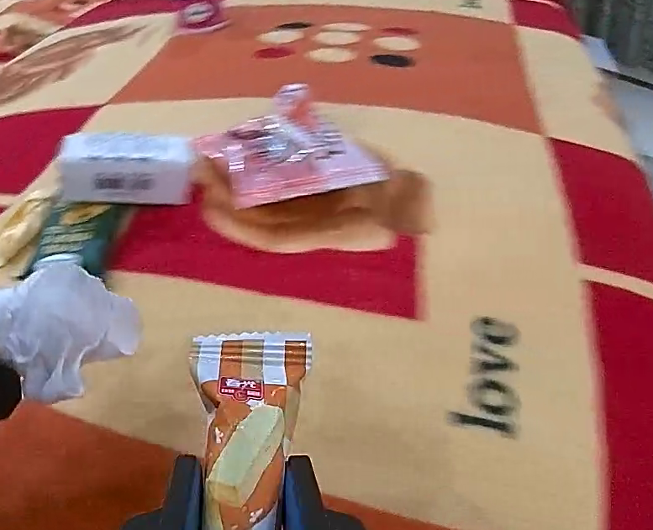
the orange-and-white snack wrapper @ (244, 469) distance from viewpoint (inches): 3.8
the spot at (151, 323) distance from viewpoint (inches): 8.5
the spot at (392, 129) distance from viewpoint (inches): 12.8
the spot at (630, 84) distance from viewpoint (inches): 63.6
the spot at (446, 196) distance from viewpoint (inches): 10.8
the spot at (347, 355) distance from viewpoint (inches): 8.0
